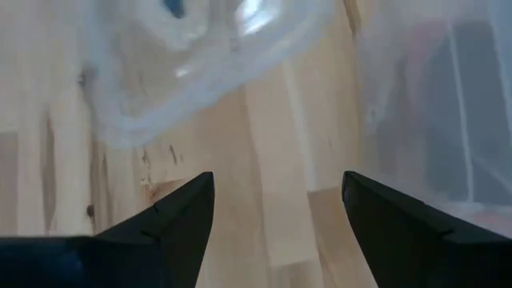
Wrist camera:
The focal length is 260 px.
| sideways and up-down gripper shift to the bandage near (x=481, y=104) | right by 21 centimetres, then up by 0 centimetres |
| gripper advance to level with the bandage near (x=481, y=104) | 15 centimetres |
